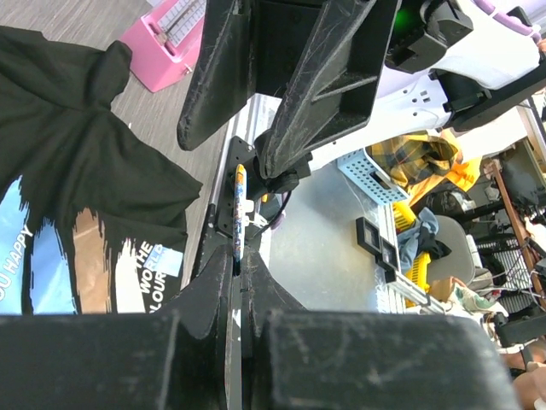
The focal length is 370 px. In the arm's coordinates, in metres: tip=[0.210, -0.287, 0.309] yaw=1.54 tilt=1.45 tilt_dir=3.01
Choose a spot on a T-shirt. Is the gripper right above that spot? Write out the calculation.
T-shirt: at (33, 204)
Spot straight below the gripper: (40, 348)
Gap right in the picture ≈ -0.042 m
Gap up in the picture ≈ 0.139 m
Picture right, in the arm's axes = (cos(yaw), sin(yaw)) = (cos(1.54), sin(1.54)) = (0.031, 1.000)
Picture up, in the arm's axes = (-sin(yaw), cos(yaw)) = (-1.000, 0.031)
Move = gap right × picture right + gap up × picture up = -0.042 × (0.031, 1.000) + 0.139 × (-1.000, 0.031) = (-0.140, -0.038) m
Target = tip + move = (0.210, -0.287) + (-0.140, -0.038) = (0.070, -0.325) m
Length of the move = √((-0.140)² + (-0.038)²) = 0.145 m
Lined up (within 0.02 m)? 0.145 ≥ 0.02, so no
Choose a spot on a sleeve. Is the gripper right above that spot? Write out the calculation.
Sleeve: at (73, 74)
Spot straight below the gripper: (40, 348)
Gap right in the picture ≈ -0.049 m (as if seen from straight overhead; perspective puts the point's pixel right of the landing spot)
Gap up in the picture ≈ 0.318 m
Picture right, in the arm's axes = (cos(yaw), sin(yaw)) = (cos(1.54), sin(1.54)) = (0.031, 1.000)
Picture up, in the arm's axes = (-sin(yaw), cos(yaw)) = (-1.000, 0.031)
Move = gap right × picture right + gap up × picture up = -0.049 × (0.031, 1.000) + 0.318 × (-1.000, 0.031) = (-0.320, -0.039) m
Target = tip + move = (0.210, -0.287) + (-0.320, -0.039) = (-0.110, -0.326) m
Length of the move = √((-0.320)² + (-0.039)²) = 0.322 m
Lined up (within 0.02 m)? 0.322 ≥ 0.02, so no
